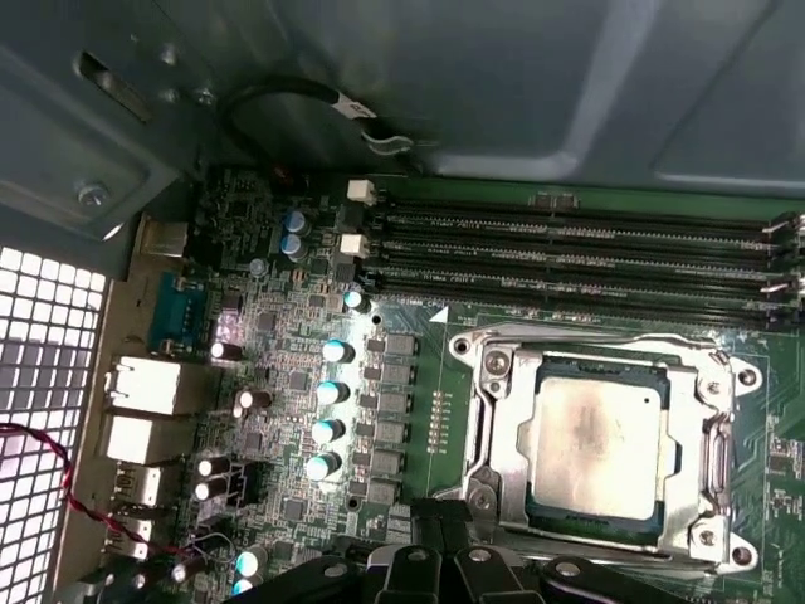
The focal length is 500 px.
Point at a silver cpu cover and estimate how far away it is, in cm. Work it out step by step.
Pixel: (601, 428)
Opposite edges: (468, 439), (731, 457)
Size in pixels = √((731 - 468)² + (457 - 439)²) = 264 px
Actual size ≈ 8.3 cm
Distance = focal length · actual size / size in pixels = 500 · 8.3 / 264 = 15.7 cm
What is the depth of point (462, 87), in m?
0.140
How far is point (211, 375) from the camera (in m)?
0.188
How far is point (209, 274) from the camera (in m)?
0.199
